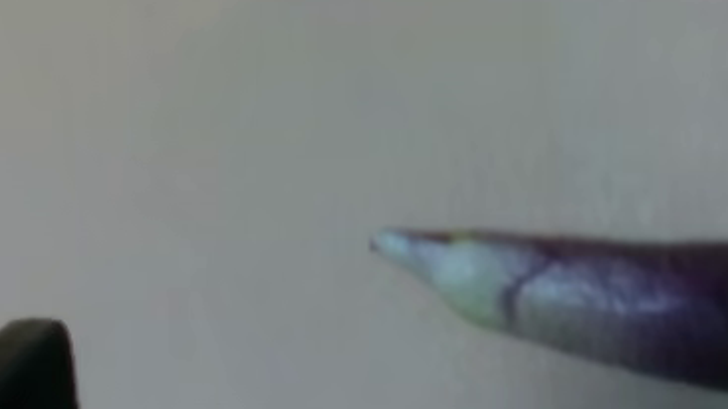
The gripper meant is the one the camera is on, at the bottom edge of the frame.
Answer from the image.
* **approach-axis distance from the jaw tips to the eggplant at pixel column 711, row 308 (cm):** 13.2
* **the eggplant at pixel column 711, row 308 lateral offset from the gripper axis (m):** 0.058 right
